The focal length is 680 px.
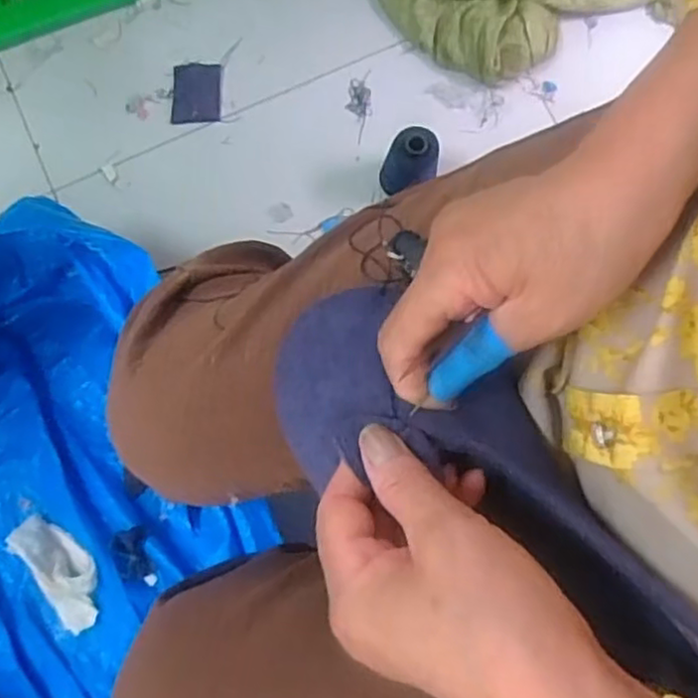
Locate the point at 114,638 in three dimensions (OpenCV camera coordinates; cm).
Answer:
(-25.7, 31.6, 77.2)

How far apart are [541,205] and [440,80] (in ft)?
2.19

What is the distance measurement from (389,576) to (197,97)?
759 millimetres

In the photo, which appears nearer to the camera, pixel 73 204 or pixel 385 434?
pixel 385 434

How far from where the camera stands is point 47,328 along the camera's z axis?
79.4cm

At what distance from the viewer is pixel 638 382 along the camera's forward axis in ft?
0.86

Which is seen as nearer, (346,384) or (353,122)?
(346,384)

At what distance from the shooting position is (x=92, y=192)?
84.1 cm

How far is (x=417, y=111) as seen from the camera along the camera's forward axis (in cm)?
85.1

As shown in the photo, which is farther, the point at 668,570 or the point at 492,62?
the point at 492,62

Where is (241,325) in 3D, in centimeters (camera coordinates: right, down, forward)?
(-5.2, -1.2, 33.2)

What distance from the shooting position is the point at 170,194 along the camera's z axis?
84.2 centimetres

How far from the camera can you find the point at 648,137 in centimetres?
24.5

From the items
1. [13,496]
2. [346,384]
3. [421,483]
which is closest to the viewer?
[421,483]

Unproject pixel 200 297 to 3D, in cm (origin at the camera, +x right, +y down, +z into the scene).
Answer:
(-8.7, -3.1, 39.5)

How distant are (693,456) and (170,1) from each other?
86.2 cm

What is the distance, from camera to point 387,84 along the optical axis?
85.6 centimetres

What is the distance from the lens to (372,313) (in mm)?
305

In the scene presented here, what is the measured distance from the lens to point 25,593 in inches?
30.83

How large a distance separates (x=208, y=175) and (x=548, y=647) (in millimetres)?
736

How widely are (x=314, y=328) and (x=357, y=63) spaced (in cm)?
65.7

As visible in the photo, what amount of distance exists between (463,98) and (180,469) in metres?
0.68

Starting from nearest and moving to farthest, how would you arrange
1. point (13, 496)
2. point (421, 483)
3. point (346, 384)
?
point (421, 483) → point (346, 384) → point (13, 496)
